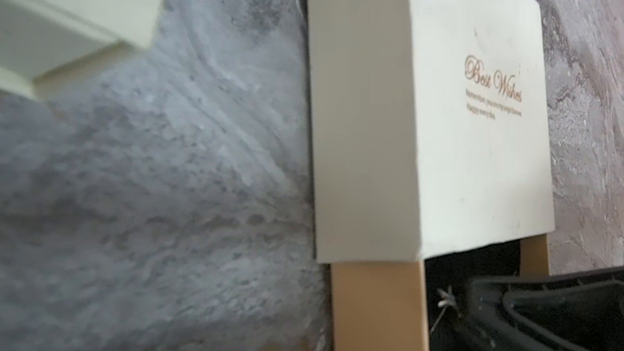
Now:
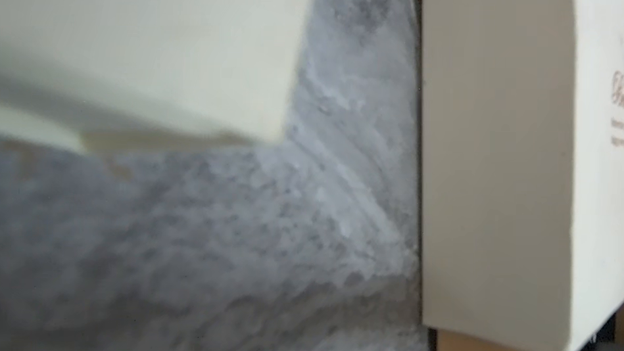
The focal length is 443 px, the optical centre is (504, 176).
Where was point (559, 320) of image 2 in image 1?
[412, 231]
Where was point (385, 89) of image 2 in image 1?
[279, 78]
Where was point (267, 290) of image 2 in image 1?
[178, 215]
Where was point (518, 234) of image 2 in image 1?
[386, 176]
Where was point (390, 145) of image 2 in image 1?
[286, 121]
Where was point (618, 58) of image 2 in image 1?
[472, 47]
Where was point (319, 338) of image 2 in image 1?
[225, 259]
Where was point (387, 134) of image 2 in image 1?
[283, 112]
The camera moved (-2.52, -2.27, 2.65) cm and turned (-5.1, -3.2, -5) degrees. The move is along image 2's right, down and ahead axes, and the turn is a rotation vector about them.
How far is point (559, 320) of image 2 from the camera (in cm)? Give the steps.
Same point in image 1: (412, 231)
Lens distortion: small, but non-square pixels can throw off triangulation
Depth: about 8.1 cm
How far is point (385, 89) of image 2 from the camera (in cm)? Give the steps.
Same point in image 1: (279, 78)
Lens distortion: small
Corrected for the turn = (279, 78) rotated by (5.1, 3.2, 5) degrees = (315, 20)
Disparity in x = 315 - 385 = -70 px
Pixels from centre = 315 - 504 = -189 px
Depth = (focal length * move right - pixels from centre * move ahead) / disparity = (443 * (-2.52) - (-189) * 2.65) / (-70) = (-1116.36 - (-500.85)) / (-70) = -615.51 / (-70) = 8.8 cm
